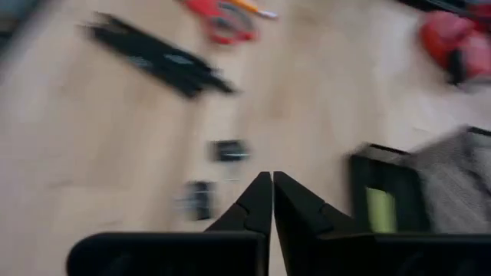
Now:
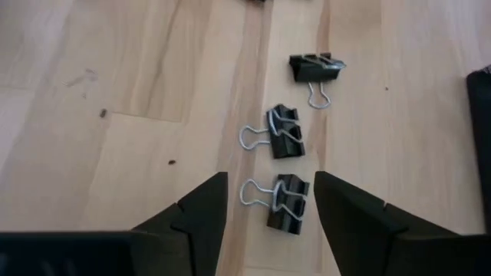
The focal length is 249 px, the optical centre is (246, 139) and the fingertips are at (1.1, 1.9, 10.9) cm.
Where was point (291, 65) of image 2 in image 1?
[213, 149]
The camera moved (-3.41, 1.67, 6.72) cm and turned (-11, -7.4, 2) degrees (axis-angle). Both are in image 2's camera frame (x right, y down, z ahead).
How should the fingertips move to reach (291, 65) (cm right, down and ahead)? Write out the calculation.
Match in image 1: (213, 149)
Lens distortion: small
Without the rotation = (213, 149) rotated by (11, 7.4, -2) degrees = (245, 102)
Shift in x = 245 - 291 = -46 px
Pixels from centre = 245 - 246 = -1 px
Depth = (focal length * move right - pixels from centre * move ahead) / shift = (249 * (-3.41) - (-1) * 6.72) / (-46) = (-849.09 - (-6.72)) / (-46) = -842.37 / (-46) = 18.3 cm
Right of the camera = (x - centre x) * depth / focal length = (291 - 246) * 18.3 / 249 = 3.3 cm
Down from the camera = (y - centre y) * depth / focal length = (65 - 139) * 18.3 / 249 = -5.4 cm
From the fingertips = (right, down, depth) - fingertips = (3.3, -5.4, 18.3) - (1.1, 1.9, 10.9) = (2.2, -7.3, 7.4) cm
Between the fingers? no
